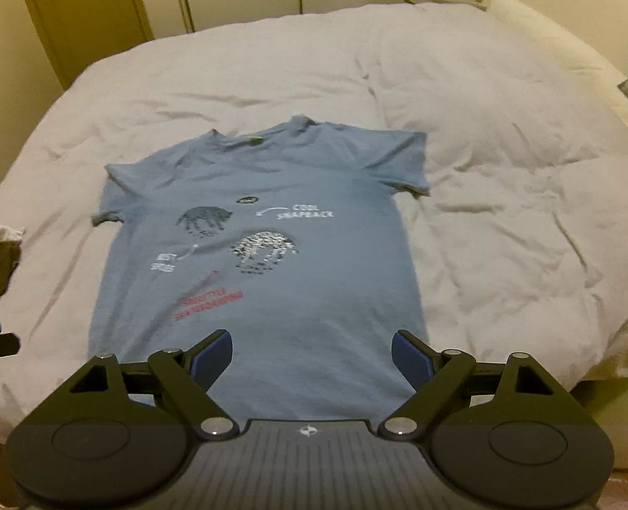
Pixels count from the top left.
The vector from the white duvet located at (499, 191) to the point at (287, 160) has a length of 40.1 cm.
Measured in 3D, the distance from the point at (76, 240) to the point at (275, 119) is 47.4 cm.
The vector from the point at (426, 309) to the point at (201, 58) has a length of 96.8 cm.
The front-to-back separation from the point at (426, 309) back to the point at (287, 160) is 17.1 cm.
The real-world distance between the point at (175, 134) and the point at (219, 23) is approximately 163.9 cm.
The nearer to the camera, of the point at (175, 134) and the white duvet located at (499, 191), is the white duvet located at (499, 191).
